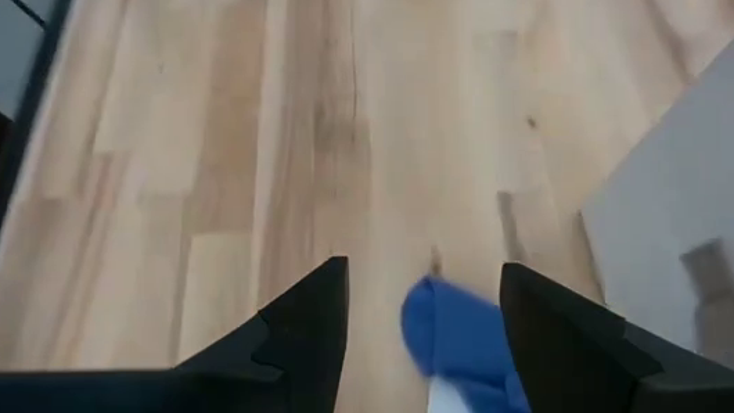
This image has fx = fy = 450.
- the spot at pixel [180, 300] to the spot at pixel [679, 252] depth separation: 9.4 cm
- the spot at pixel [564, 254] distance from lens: 30.3 cm
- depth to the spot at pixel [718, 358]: 19.0 cm
